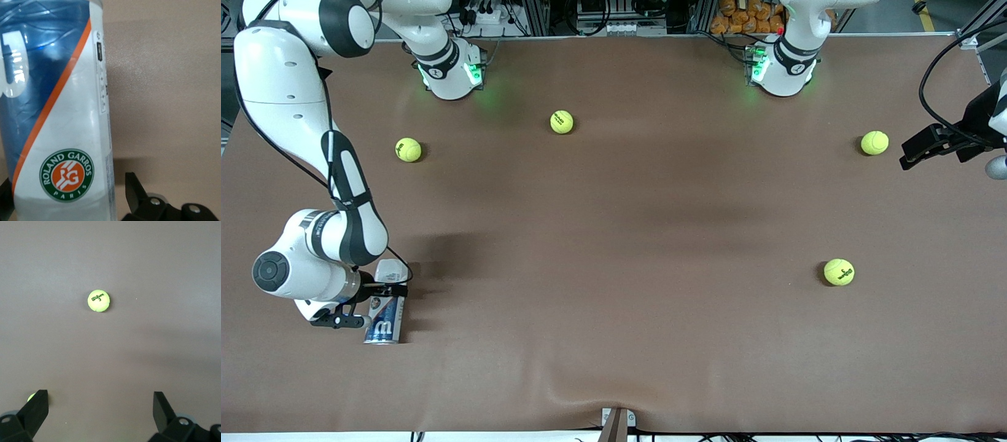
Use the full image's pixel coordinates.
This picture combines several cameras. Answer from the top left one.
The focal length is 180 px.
Q1. how far to the can at pixel (52, 106) from the fingertips
Reply in plain English.
A1. 9.6 cm in a straight line.

